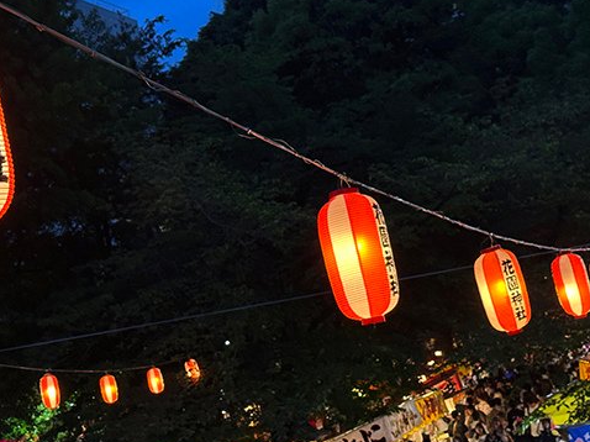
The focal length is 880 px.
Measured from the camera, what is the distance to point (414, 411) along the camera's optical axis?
17459 millimetres

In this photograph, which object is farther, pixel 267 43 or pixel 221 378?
pixel 267 43

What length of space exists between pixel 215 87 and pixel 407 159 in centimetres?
433

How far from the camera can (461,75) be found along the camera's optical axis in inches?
968

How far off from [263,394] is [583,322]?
5479 millimetres

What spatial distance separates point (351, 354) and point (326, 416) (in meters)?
1.18

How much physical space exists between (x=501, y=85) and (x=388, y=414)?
10.9 m

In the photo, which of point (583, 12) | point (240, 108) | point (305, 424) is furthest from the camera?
point (583, 12)

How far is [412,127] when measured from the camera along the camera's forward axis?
18.9 m

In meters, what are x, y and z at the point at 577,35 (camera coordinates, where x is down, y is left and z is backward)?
(-4.87, -7.38, -23.32)

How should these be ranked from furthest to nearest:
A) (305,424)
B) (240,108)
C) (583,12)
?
(583,12)
(240,108)
(305,424)

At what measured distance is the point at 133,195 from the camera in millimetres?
16908

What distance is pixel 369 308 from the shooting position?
7997mm

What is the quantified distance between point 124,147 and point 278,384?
16.7ft

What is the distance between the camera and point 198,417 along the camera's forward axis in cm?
1511

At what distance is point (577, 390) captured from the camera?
14.7 metres

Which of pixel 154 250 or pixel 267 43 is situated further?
pixel 267 43

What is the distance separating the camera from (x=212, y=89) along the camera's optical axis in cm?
1855

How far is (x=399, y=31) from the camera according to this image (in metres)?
26.2

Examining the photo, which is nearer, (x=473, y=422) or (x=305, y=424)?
(x=305, y=424)

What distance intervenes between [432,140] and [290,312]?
527 centimetres

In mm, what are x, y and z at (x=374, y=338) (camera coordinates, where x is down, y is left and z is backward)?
(2112, -1423, -15865)

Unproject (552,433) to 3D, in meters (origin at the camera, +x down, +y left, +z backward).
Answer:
(3.70, -4.47, -15.57)
